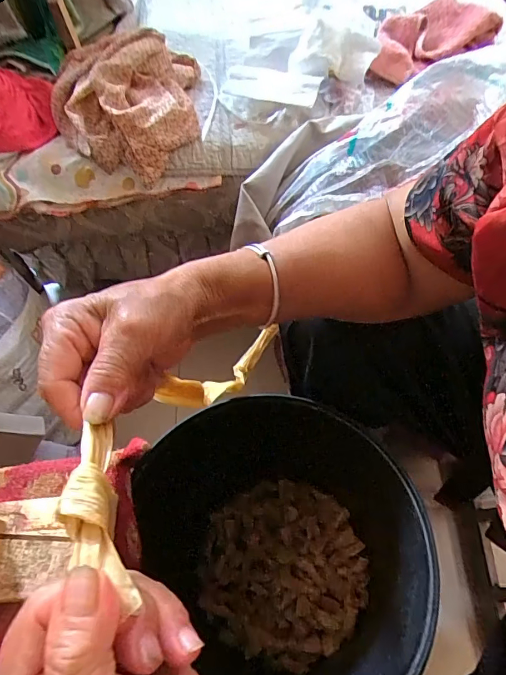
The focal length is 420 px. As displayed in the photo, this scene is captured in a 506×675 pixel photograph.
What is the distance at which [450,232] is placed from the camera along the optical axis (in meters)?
0.273

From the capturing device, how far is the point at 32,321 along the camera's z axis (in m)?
0.733

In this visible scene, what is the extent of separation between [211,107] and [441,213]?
526 mm

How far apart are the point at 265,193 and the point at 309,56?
216mm

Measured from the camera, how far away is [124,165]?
64.6 centimetres

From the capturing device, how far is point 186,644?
0.550 ft

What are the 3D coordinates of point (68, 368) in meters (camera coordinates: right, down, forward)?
(-0.097, 0.016, 0.219)

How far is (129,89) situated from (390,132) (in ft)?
1.360

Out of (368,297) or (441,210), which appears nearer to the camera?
(441,210)

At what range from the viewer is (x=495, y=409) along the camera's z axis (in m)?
0.270

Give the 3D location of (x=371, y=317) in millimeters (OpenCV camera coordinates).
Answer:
(100, -17, 351)

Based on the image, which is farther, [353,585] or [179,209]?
[179,209]

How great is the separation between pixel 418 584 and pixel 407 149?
456 mm

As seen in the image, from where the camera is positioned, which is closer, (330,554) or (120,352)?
(120,352)

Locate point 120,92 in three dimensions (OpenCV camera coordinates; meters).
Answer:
(-0.196, -0.364, 0.620)

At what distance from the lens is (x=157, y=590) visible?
184 millimetres

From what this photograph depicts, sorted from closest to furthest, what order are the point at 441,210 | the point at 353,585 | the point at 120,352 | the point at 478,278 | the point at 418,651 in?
the point at 120,352 → the point at 478,278 → the point at 441,210 → the point at 418,651 → the point at 353,585

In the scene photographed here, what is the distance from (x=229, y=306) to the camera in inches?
11.31

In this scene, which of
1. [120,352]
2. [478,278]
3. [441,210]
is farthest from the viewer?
[441,210]

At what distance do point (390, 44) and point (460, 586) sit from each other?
33.31 inches

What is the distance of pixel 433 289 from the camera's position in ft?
1.074

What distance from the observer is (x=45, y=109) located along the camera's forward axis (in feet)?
2.316

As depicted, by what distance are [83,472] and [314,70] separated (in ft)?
2.129
